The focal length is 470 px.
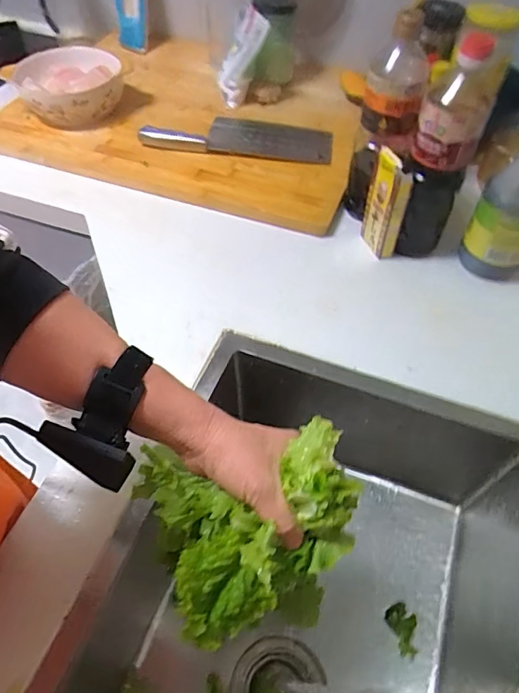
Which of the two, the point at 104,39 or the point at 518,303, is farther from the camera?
the point at 104,39

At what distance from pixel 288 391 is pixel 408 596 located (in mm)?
298

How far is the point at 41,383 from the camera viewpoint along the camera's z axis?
34.2 cm

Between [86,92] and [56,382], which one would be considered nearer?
[56,382]

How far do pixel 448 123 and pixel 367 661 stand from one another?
63.3 cm

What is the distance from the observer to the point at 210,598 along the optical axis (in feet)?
1.128

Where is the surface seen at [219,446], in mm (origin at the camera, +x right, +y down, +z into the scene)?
(-29, 73, 341)

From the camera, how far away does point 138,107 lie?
0.905 m

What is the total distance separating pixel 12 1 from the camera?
1.035m

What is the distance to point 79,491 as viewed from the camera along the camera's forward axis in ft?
1.531

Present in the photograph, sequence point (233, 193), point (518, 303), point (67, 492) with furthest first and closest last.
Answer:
point (233, 193) → point (518, 303) → point (67, 492)

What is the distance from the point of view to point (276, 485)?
0.332 m

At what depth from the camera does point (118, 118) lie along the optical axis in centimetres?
89.4

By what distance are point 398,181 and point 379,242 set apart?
96 mm

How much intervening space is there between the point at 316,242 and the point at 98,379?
474mm

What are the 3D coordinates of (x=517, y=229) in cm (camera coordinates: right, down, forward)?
(32.6, -14.9, 59.3)

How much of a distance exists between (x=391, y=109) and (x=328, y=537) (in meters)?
0.526

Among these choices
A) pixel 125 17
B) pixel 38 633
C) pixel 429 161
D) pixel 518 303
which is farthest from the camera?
pixel 125 17

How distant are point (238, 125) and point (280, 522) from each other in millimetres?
743

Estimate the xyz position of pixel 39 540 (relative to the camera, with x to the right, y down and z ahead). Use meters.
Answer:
(-0.211, 0.185, 0.448)

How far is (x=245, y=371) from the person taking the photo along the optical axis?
60.6cm

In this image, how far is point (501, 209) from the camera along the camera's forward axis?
1.951 ft

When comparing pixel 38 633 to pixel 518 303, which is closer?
pixel 38 633
